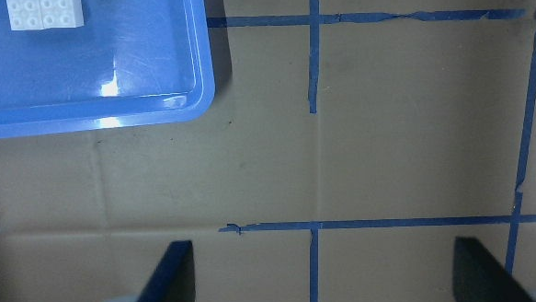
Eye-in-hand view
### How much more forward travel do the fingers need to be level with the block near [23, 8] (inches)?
10.6in

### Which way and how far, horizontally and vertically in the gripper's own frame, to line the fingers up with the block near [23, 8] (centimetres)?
27.3cm left, 11.2cm up

